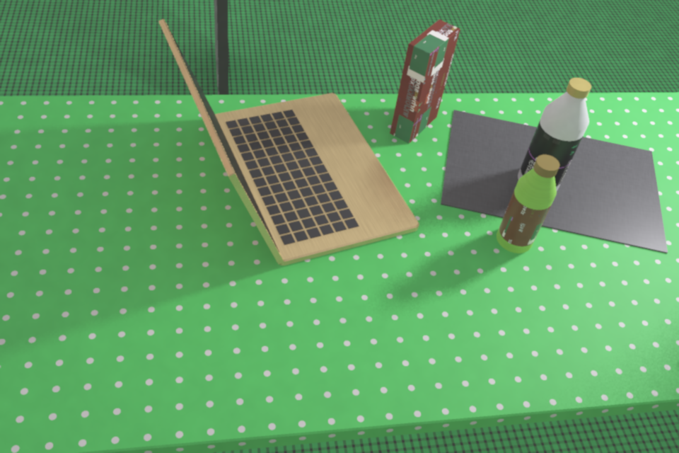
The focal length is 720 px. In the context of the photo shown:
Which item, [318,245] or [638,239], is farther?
[638,239]

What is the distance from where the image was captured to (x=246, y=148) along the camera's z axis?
3.547 feet

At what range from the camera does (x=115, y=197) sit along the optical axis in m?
1.005

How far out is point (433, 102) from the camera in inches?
45.12

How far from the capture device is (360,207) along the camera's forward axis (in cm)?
102.6

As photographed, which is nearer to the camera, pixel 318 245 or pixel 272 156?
pixel 318 245

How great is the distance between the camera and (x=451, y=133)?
117.4 cm

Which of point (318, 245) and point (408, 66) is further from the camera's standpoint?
point (408, 66)

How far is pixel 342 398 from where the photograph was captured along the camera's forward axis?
83.5 cm

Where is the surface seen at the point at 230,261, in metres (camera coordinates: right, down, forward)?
(-0.145, 0.046, 0.952)

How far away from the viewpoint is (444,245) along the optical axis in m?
1.012

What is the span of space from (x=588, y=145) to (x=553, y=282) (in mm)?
316

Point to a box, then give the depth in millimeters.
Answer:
(424, 80), 1056 millimeters

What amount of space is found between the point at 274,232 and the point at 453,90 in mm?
1813

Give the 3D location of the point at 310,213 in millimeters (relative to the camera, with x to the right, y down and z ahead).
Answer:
(-41, -18, 1009)

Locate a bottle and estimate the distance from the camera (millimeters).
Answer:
(529, 206), 949 millimeters

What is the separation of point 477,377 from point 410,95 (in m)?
0.442

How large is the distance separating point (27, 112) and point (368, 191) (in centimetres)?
53.9

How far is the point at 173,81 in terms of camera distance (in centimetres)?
250.6
